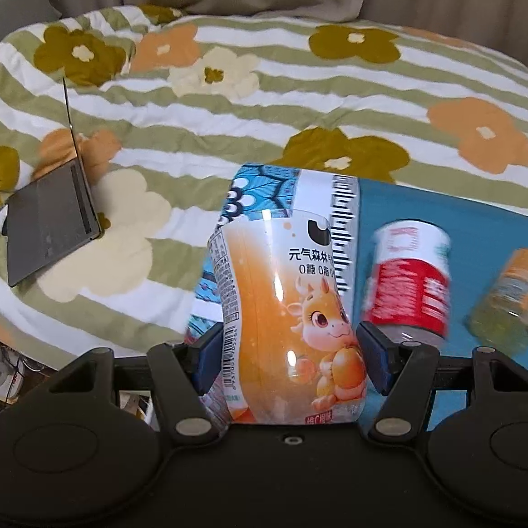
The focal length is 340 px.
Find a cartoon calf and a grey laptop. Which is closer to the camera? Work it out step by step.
Cartoon calf: at (324, 328), depth ≈ 11.9 cm
Grey laptop: at (51, 219), depth ≈ 52.3 cm
Comparison: 11.9 < 52.3
Closer to the camera: cartoon calf
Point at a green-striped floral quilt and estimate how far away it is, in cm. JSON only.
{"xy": [175, 98], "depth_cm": 69.3}
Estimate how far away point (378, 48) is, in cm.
80.3
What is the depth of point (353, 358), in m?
0.119
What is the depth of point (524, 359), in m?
0.243
